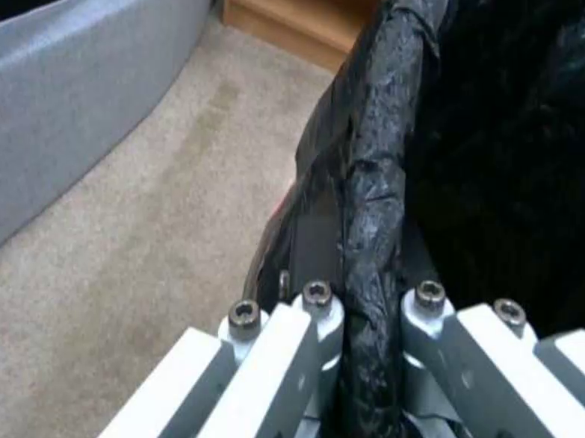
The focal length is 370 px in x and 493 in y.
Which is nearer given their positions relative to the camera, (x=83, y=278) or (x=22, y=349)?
(x=22, y=349)

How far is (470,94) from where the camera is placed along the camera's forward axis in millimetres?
181

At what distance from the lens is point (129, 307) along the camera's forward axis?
0.472m

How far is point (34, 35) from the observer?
1.413 feet

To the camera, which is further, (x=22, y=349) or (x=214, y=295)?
(x=214, y=295)

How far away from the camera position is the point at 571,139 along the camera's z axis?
7.29 inches

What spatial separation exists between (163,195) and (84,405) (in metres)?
0.255

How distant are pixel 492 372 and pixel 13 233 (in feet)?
1.872

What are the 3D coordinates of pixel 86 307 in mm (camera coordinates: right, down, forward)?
(-249, 80, 459)

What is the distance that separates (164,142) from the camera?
0.651 m

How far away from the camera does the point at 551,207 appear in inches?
8.09

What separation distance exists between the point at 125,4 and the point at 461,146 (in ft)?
1.693

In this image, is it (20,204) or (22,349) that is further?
(20,204)

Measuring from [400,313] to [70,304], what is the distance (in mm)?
473

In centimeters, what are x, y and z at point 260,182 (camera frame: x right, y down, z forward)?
(-5.5, -4.9, 65.4)

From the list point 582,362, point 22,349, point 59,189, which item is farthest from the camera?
point 59,189

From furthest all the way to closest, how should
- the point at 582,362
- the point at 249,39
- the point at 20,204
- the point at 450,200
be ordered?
the point at 249,39
the point at 20,204
the point at 450,200
the point at 582,362

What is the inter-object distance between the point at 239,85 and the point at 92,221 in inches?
15.46

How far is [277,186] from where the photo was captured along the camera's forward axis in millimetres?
659

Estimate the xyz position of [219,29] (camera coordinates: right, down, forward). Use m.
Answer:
(-0.181, -0.357, 0.918)

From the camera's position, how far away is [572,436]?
53 millimetres

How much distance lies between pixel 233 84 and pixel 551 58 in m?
0.701

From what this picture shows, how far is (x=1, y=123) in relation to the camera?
41.8 cm
